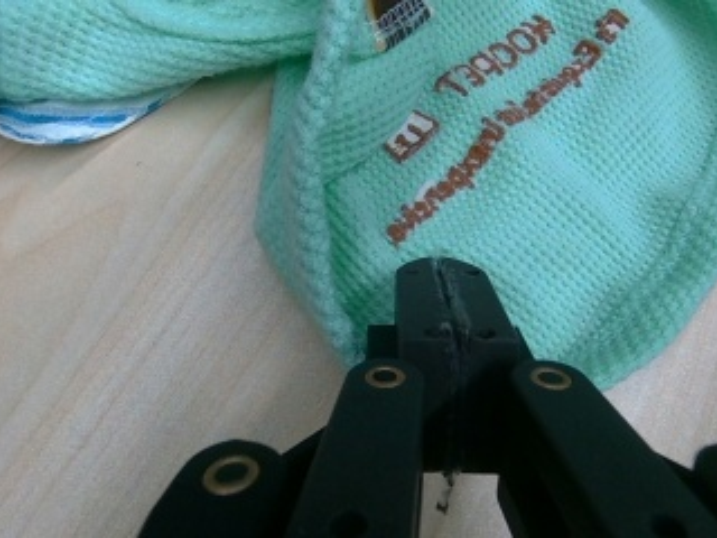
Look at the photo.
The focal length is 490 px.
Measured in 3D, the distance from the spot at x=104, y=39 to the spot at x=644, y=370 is 5.8 inches.
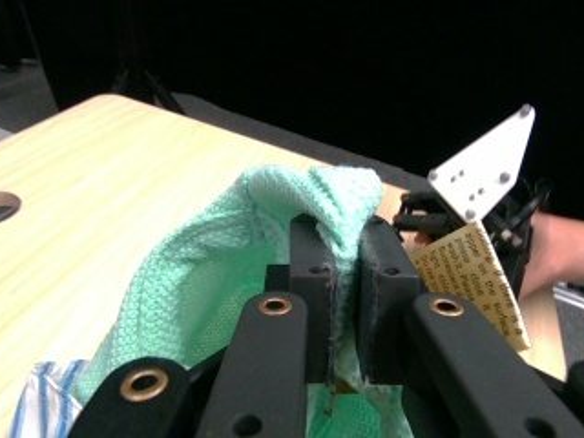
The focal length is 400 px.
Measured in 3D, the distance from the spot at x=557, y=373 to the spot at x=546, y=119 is 31.6 inches.
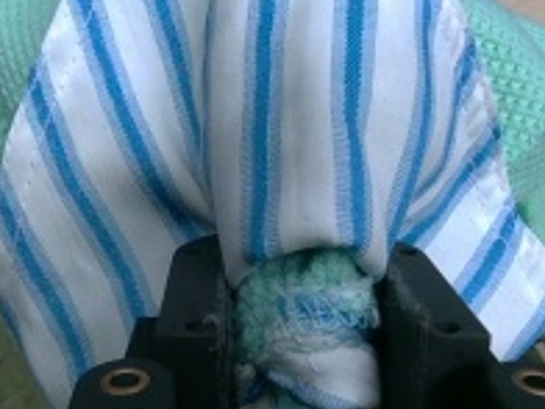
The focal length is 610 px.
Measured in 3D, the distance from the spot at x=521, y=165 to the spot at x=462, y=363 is 2.3 inches.
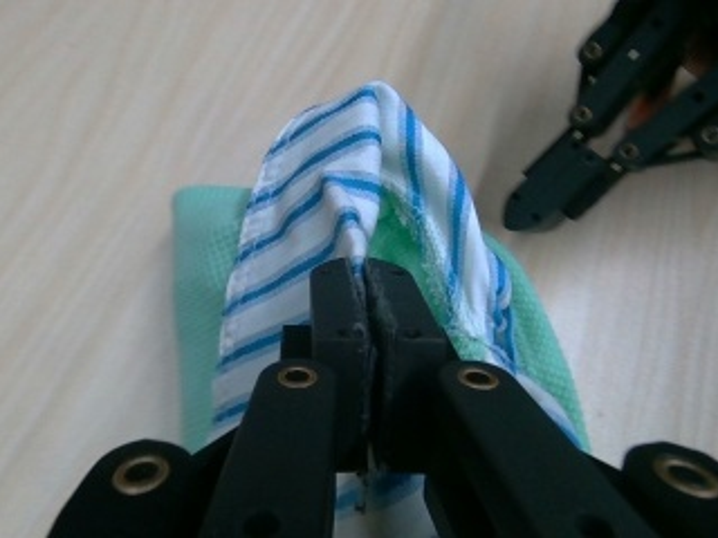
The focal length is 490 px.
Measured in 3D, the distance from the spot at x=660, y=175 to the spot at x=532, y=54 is 3.5 inches.
